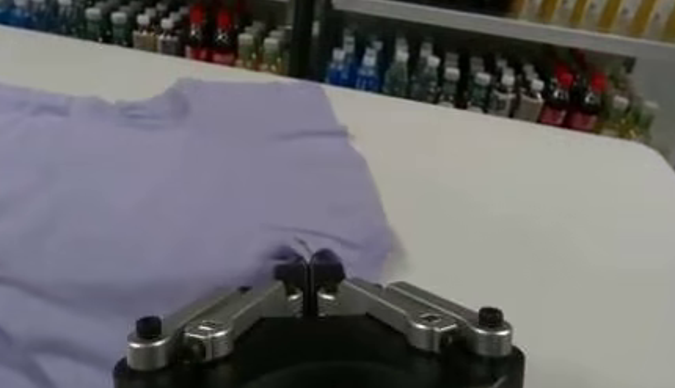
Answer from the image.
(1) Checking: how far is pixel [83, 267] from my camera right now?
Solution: Approximately 29.3 centimetres
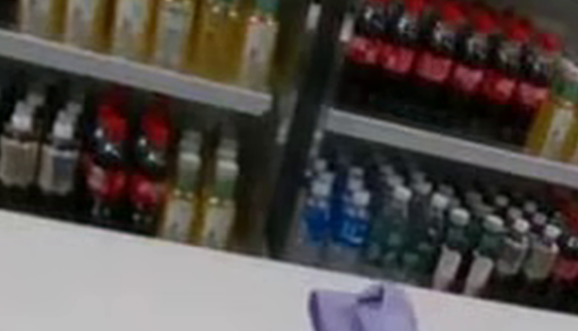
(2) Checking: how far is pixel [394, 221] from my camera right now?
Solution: Approximately 143.5 centimetres
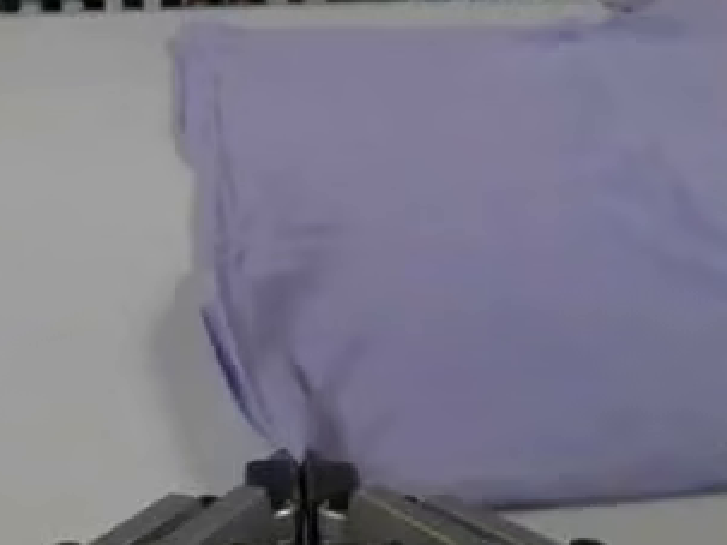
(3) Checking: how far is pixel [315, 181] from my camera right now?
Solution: Approximately 38.6 centimetres
